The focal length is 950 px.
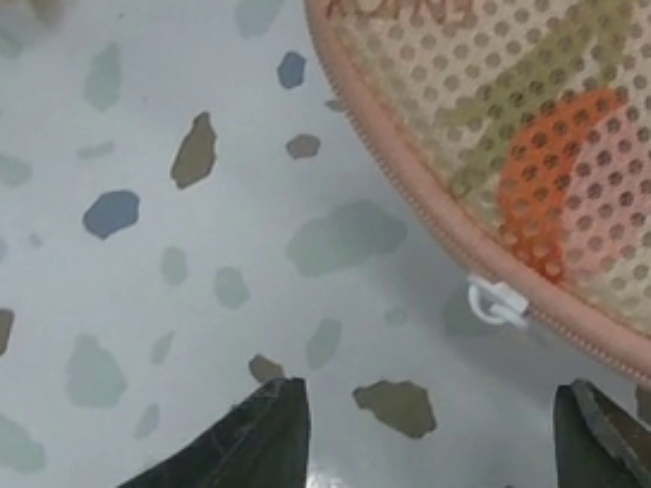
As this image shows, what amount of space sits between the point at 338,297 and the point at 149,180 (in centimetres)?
6.0

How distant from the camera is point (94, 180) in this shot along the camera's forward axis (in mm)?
244

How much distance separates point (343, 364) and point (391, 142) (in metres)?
0.08

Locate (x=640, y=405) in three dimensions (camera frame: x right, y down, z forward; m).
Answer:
(0.062, 0.032, 0.179)

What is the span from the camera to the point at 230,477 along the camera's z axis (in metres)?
0.10

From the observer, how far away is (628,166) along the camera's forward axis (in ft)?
0.41

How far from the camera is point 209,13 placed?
24.6 cm

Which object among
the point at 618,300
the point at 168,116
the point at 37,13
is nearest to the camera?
the point at 618,300

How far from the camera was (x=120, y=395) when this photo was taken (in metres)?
0.22

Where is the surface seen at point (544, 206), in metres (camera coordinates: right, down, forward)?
(0.030, -0.005, 0.127)

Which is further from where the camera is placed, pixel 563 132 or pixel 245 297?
pixel 245 297

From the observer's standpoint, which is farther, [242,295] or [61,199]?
[61,199]

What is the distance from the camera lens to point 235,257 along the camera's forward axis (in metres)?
0.22

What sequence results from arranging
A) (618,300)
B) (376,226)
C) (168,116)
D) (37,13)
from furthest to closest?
1. (37,13)
2. (168,116)
3. (376,226)
4. (618,300)

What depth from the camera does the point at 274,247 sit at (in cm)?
21.9

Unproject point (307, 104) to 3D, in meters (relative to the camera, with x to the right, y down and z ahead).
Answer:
(-0.004, -0.033, 0.227)

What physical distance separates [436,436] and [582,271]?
7.6cm

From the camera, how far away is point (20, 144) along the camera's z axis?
25.6 centimetres

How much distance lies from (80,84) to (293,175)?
0.225 feet

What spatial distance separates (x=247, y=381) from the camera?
212 mm

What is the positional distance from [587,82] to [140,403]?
13.5 centimetres

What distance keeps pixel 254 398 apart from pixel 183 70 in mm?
126

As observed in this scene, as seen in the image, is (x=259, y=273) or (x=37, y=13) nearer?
(x=259, y=273)
